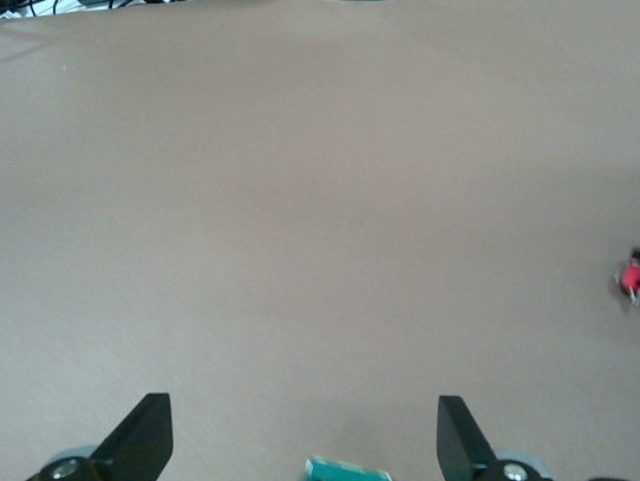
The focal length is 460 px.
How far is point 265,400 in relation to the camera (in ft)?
0.960

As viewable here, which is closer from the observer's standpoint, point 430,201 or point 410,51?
point 430,201

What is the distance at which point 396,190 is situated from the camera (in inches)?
14.33

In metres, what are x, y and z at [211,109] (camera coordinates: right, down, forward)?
(-0.109, -0.132, 0.467)

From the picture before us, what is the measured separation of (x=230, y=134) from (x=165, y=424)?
0.336 meters

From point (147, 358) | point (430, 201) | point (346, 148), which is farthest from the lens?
point (346, 148)

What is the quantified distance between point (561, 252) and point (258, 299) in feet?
0.705

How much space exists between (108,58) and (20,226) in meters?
0.248

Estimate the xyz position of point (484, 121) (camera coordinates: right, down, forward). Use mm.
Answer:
(140, -102, 387)

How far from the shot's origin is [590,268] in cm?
29.7

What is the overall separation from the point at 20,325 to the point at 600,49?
548 mm

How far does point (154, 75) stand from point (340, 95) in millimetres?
229

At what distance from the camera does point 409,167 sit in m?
0.375

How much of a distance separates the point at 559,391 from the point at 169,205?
330mm

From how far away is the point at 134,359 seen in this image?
32.8cm

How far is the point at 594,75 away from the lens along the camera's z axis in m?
0.390

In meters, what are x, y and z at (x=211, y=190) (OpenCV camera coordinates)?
(-0.095, -0.043, 0.405)

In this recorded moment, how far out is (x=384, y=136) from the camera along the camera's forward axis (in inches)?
15.71

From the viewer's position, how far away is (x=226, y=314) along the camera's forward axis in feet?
1.092

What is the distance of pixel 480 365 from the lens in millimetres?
277

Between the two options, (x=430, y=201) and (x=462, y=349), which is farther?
(x=430, y=201)

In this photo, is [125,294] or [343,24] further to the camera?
[343,24]

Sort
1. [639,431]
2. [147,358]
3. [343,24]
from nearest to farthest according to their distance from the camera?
1. [639,431]
2. [147,358]
3. [343,24]
